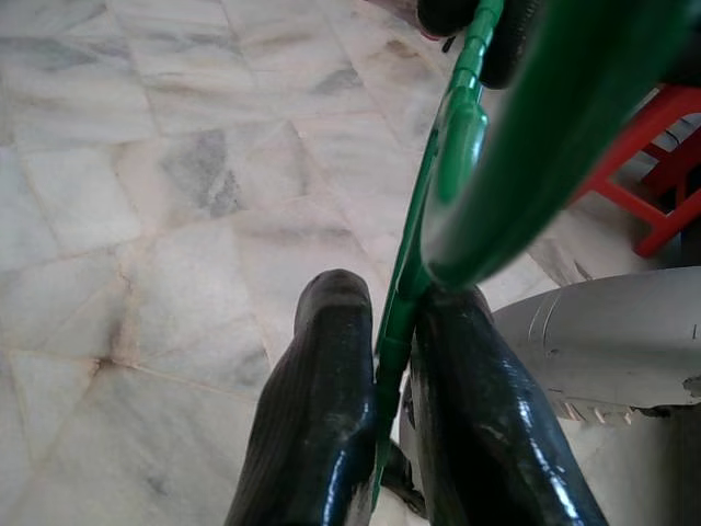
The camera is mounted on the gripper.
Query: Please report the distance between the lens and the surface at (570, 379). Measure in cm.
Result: 31 centimeters
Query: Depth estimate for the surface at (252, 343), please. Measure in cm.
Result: 81 centimeters
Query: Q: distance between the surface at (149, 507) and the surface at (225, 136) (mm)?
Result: 771 millimeters
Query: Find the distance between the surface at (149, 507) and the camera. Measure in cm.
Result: 65 centimeters
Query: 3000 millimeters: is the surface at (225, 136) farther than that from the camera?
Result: no
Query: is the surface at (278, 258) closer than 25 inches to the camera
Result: no
